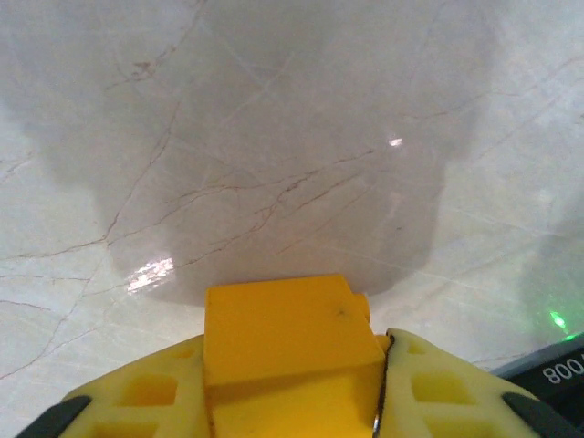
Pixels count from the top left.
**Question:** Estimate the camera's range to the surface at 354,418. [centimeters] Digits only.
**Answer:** 7.9

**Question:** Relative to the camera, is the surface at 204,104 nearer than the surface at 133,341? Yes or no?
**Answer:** Yes

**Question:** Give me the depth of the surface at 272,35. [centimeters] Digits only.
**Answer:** 7.3

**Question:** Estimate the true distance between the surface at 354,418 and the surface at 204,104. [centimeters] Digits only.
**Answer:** 7.7

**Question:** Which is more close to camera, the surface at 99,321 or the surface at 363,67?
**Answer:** surface at 363,67

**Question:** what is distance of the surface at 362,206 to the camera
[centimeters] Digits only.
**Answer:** 9.3

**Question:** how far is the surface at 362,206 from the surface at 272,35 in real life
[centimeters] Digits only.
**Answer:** 4.6

